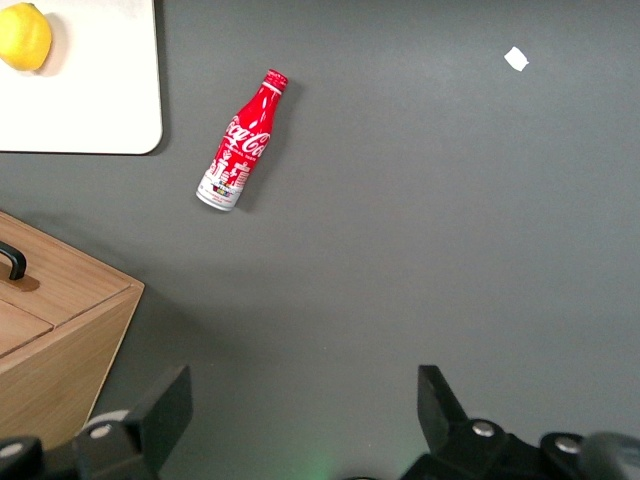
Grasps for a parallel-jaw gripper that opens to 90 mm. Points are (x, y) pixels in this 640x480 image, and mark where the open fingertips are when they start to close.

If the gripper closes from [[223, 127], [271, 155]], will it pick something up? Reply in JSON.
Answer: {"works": true}

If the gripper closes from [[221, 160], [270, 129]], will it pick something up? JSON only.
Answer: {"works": false, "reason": "too_narrow"}

